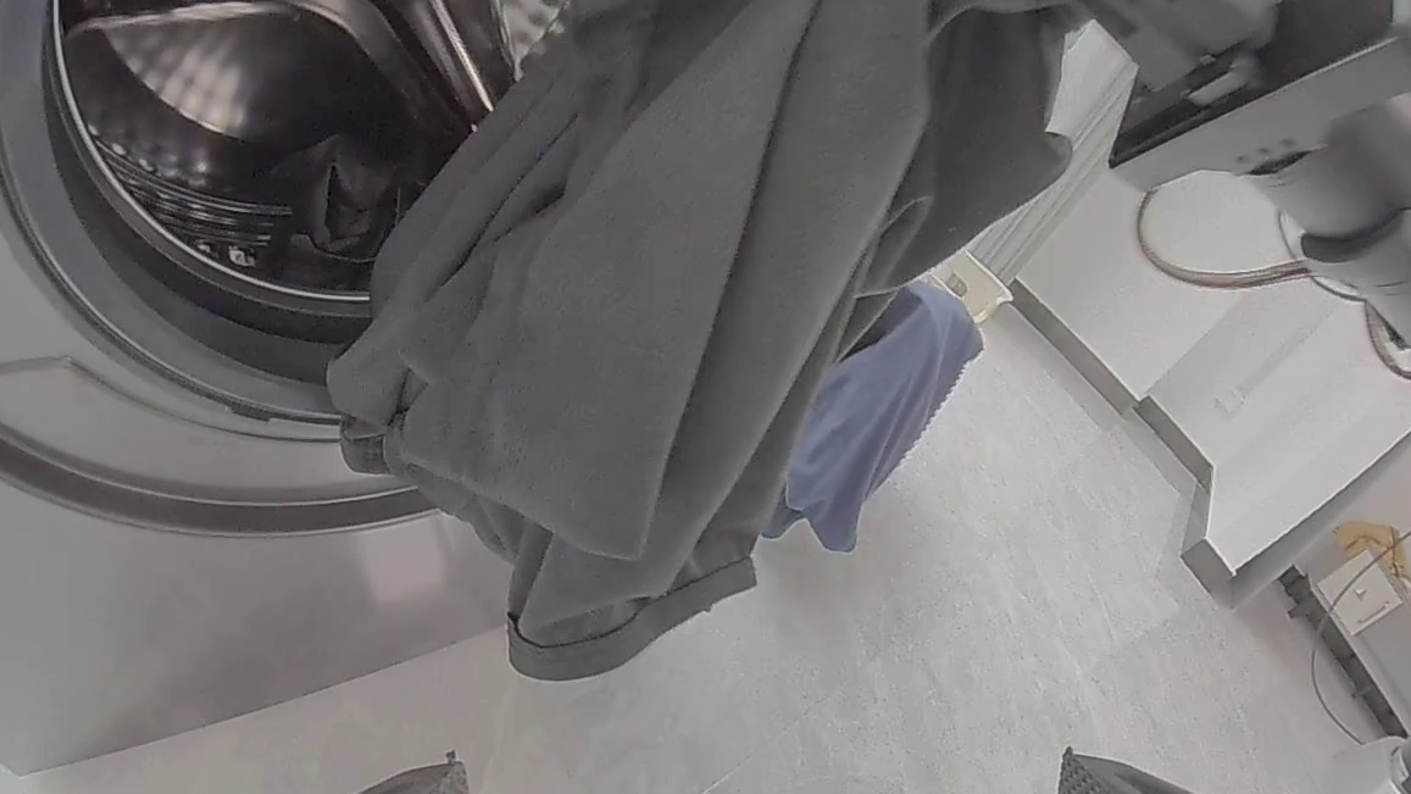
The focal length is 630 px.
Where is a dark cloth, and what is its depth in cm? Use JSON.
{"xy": [795, 92], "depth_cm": 11.1}
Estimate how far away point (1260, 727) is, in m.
1.20
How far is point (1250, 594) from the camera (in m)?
1.50
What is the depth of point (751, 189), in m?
0.12
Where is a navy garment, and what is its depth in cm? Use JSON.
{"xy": [885, 390], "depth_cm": 64.4}
